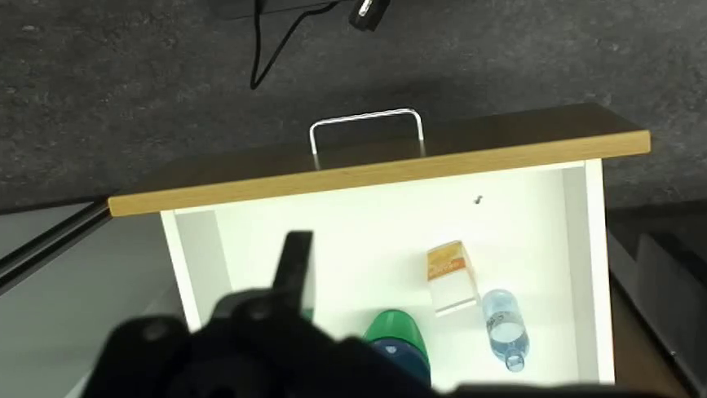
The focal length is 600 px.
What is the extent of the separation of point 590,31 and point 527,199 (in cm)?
77.4

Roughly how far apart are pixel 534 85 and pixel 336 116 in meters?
0.441

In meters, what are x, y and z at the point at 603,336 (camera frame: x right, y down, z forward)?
(0.222, 0.122, 0.538)

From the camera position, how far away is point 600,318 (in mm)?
533

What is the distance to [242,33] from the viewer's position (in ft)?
4.442

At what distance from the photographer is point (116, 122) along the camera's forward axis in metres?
1.470

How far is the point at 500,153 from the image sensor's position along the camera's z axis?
0.478 meters

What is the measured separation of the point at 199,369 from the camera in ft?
0.367

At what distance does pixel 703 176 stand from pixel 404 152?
40.60 inches

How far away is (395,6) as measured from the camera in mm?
1272

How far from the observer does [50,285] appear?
907 mm

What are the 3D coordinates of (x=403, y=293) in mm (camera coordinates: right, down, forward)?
(54, 103, 657)

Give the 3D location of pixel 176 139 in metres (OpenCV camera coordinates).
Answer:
(-0.431, -0.147, 1.457)

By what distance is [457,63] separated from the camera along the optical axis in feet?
4.225

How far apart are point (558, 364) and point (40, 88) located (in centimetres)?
136.6

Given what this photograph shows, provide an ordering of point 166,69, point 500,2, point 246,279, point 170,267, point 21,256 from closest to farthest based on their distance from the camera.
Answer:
point 246,279 < point 170,267 < point 21,256 < point 500,2 < point 166,69

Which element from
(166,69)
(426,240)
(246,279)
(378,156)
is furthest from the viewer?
(166,69)

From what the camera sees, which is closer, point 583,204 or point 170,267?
point 583,204

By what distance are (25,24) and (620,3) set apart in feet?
4.432

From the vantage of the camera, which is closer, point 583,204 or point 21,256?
point 583,204

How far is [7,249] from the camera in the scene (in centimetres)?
111.3

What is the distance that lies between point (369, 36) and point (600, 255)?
903 millimetres

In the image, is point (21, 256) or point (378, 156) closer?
point (378, 156)
